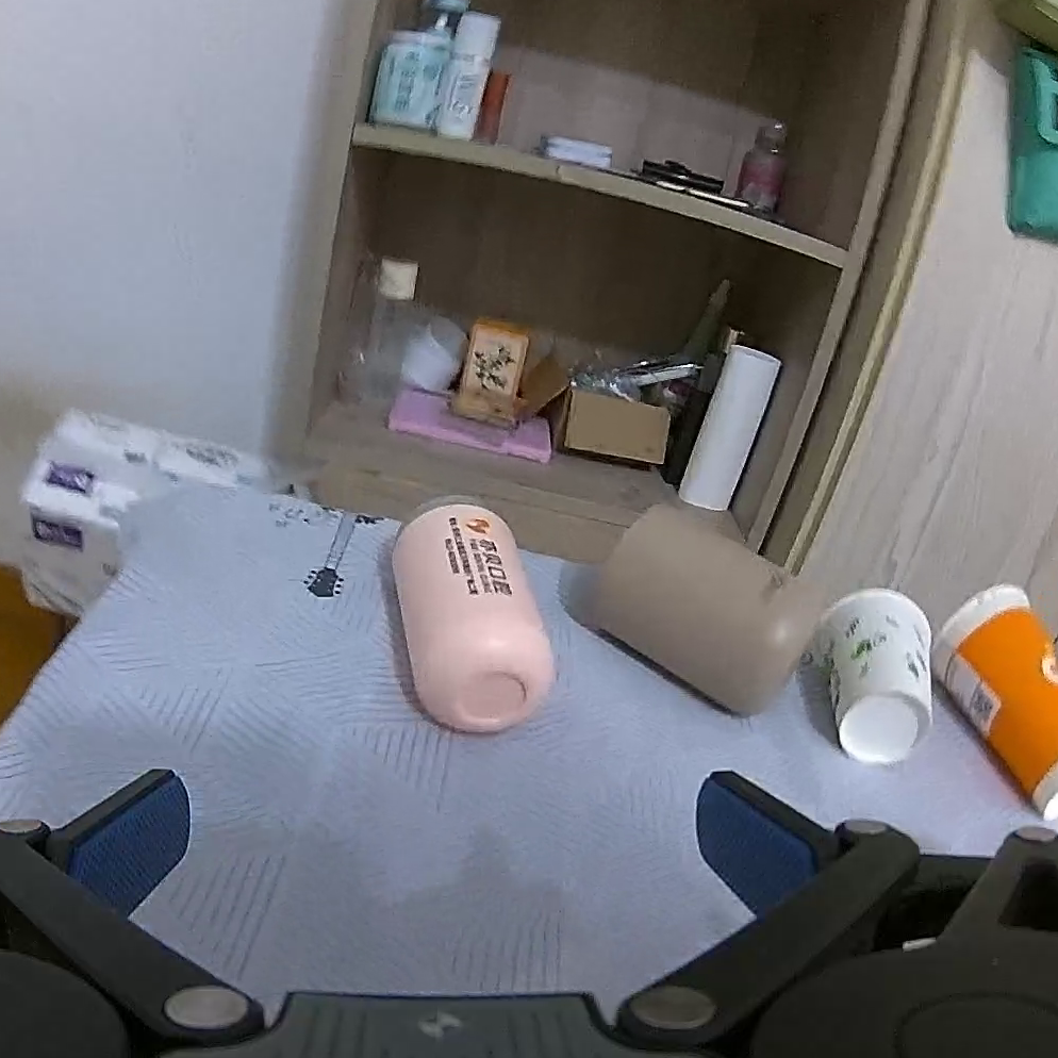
Question: If you ran np.flipud on the photo, which side would the orange paper cup appear on, left or right?
a. left
b. right
Answer: b

Question: Using pixel coordinates with the origin at the top-left corner, does the pink bottle seen at column 480, row 653 have a smaller x value than the orange paper cup?
a. yes
b. no
Answer: a

